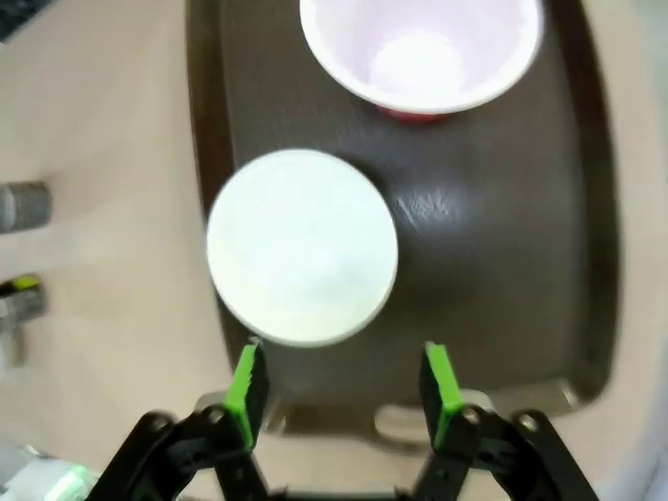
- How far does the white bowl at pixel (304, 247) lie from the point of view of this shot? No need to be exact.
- 21 centimetres.
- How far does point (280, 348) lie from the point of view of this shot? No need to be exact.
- 29 centimetres.
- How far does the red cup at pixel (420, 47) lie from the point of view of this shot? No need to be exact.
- 22 centimetres.
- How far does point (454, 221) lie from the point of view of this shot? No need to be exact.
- 25 centimetres.
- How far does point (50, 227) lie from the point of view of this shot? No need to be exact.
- 31 centimetres.
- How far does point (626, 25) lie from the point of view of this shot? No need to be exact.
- 19 centimetres.
